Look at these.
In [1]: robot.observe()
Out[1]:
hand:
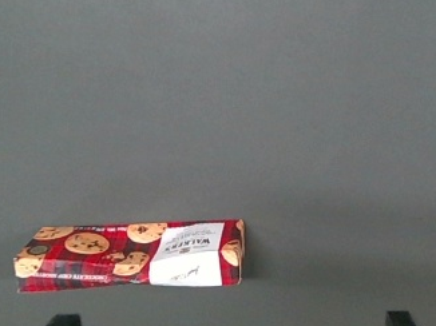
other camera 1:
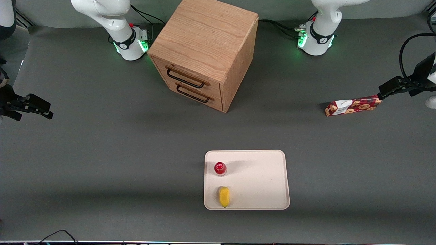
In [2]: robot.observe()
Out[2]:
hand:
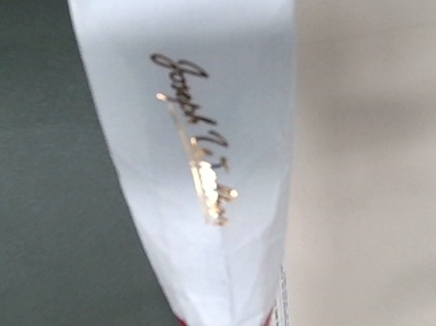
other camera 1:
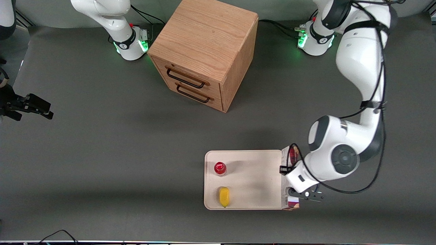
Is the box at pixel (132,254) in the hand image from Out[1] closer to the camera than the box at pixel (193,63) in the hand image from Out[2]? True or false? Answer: False.
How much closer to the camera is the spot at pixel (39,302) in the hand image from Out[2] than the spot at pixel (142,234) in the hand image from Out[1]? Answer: 0.296 meters.
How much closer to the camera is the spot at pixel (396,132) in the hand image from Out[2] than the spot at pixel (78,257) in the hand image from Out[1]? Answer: 0.248 meters.
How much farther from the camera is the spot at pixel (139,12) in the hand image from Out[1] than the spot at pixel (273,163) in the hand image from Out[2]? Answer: 0.480 meters.
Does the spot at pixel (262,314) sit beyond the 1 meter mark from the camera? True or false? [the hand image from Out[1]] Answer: False.
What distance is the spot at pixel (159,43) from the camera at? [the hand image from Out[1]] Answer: About 0.584 meters.
